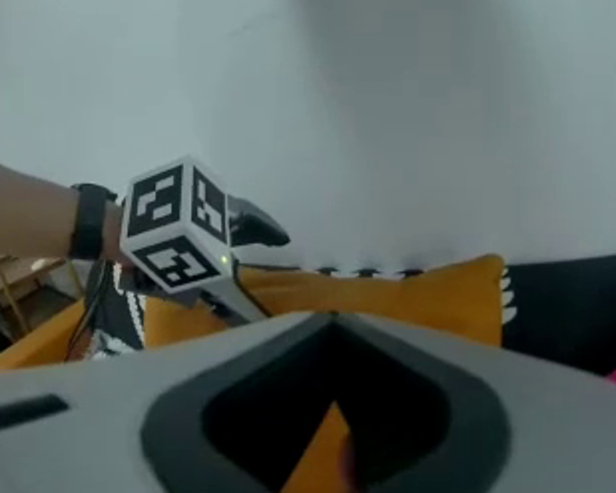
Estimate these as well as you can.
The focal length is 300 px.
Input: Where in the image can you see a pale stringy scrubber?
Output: I don't see a pale stringy scrubber.
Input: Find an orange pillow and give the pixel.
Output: (393, 300)
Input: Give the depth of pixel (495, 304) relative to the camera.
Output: 26.2 centimetres from the camera.
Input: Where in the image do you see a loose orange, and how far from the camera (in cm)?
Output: I can't spot any loose orange.
